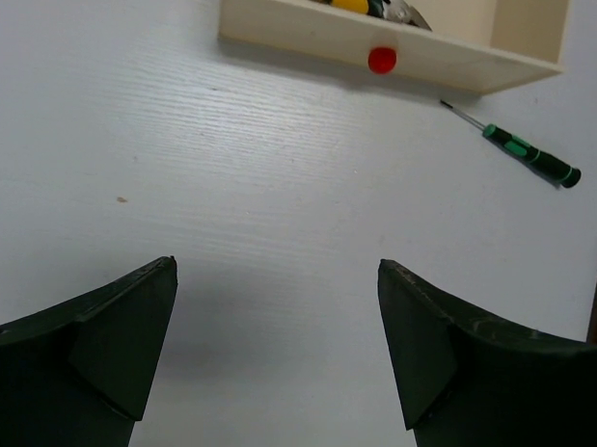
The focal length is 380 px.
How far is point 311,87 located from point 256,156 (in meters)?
0.07

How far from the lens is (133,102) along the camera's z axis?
0.26 m

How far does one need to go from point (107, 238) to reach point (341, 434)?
0.25 metres

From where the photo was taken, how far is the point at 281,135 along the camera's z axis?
28.2cm

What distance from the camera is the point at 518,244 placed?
0.34 m

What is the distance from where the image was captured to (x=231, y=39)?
266 millimetres

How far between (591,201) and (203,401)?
1.281 ft

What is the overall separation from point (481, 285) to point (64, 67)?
14.45 inches

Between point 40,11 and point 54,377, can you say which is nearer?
point 54,377

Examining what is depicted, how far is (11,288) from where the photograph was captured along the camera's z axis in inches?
9.73

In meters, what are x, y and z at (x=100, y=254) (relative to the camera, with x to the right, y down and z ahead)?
(-0.138, 0.022, 0.259)

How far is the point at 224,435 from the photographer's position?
292 mm

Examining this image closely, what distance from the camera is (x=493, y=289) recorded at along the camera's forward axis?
1.122 ft

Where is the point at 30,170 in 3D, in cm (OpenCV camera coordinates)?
(-17.8, -3.5, 24.4)

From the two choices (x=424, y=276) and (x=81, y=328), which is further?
(x=424, y=276)

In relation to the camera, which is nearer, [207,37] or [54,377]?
[54,377]

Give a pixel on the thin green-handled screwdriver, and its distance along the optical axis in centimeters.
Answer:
[528, 156], 32.7 centimeters

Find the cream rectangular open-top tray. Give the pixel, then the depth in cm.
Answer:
[306, 34], 24.3 cm

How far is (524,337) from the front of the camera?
7.4 cm
